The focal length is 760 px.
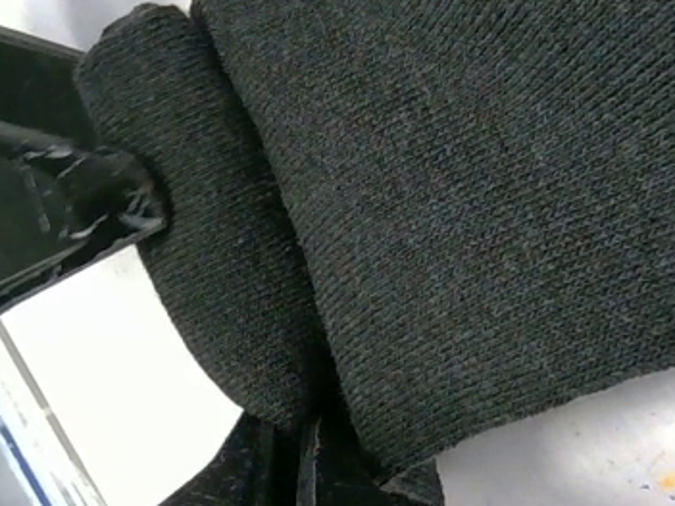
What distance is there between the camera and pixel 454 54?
3.97 inches

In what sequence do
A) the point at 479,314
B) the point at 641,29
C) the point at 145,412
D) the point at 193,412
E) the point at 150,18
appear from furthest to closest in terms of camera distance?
the point at 145,412 → the point at 193,412 → the point at 150,18 → the point at 479,314 → the point at 641,29

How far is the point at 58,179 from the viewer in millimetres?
117

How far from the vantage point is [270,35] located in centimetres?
12.0

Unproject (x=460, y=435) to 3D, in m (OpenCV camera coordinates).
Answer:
(0.018, 0.027, 0.110)

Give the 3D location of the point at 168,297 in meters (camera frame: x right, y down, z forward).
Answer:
(-0.030, 0.008, 0.133)

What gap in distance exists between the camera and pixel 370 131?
0.368 ft

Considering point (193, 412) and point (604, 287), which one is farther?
point (193, 412)

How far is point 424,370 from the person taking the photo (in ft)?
0.36

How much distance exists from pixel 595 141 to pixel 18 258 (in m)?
0.09

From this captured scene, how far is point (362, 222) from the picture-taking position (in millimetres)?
115

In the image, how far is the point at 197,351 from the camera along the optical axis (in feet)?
0.43

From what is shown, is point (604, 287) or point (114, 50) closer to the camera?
point (604, 287)

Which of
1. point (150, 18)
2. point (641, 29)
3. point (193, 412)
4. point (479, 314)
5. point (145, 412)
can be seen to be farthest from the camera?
point (145, 412)

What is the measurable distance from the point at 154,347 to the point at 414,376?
121 millimetres

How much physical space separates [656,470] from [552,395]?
0.066 feet

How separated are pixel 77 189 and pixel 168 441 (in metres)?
0.14

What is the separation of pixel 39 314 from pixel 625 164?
9.75 inches

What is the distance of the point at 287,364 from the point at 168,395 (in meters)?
0.11

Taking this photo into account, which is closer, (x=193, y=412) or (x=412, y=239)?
(x=412, y=239)

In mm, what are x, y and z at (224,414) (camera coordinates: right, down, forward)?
(-30, 43, 198)

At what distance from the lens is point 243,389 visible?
0.423 ft

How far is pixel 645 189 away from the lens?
8.6 centimetres
